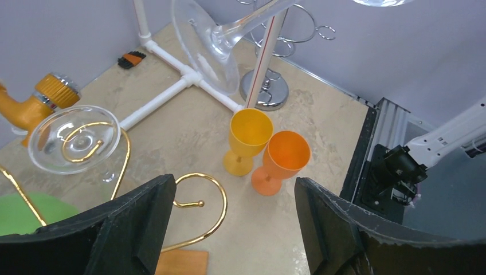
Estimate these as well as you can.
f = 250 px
Suppose the picture is spun 180°: on which side of the white pipe near (145, 110) does the yellow cup near (250, 124) land, right or left?
left

After turning the image 90 degrees counterclockwise, is the yellow cup near (250, 124) below or above the white pipe near (145, 110)?
above

Of the two upright gridlines in a rule-of-thirds overlay, which one, left or right, is more distant from the orange tap near (56, 94)?
right

